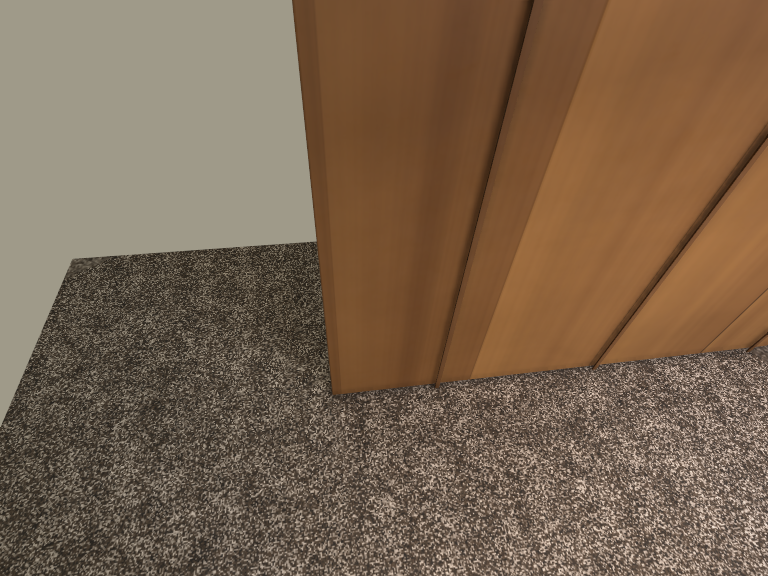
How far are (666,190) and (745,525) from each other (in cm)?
115.1

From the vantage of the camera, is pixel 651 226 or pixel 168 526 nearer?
pixel 651 226

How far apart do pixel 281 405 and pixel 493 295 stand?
2.859ft

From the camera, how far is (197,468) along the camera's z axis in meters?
1.491

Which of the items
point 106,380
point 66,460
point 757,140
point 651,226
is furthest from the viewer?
point 106,380

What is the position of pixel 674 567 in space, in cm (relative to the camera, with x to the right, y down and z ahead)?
(88.1, 84.7, 135.5)

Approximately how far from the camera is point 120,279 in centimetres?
201.7

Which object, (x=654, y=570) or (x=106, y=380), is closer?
(x=654, y=570)

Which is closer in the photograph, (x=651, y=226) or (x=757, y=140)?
(x=757, y=140)

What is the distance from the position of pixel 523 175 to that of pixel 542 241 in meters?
0.247

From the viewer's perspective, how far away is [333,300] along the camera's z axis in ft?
4.145

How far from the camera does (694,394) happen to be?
5.729 ft

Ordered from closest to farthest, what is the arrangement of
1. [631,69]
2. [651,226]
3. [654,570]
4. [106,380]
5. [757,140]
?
[631,69] < [757,140] < [651,226] < [654,570] < [106,380]

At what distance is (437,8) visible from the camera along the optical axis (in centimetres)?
73.7

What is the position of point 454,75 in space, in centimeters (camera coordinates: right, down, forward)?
(13.0, -39.2, 82.6)

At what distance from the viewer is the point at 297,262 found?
6.983ft

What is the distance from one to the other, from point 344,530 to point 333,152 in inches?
44.61

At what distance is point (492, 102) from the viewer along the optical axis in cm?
87.7

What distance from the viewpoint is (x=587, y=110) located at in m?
0.922

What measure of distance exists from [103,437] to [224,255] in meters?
0.921

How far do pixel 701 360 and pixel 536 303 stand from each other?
38.12 inches

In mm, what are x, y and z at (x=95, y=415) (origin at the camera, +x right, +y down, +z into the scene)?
(-1030, 455, 1597)

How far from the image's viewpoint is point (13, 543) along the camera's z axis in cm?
133.0
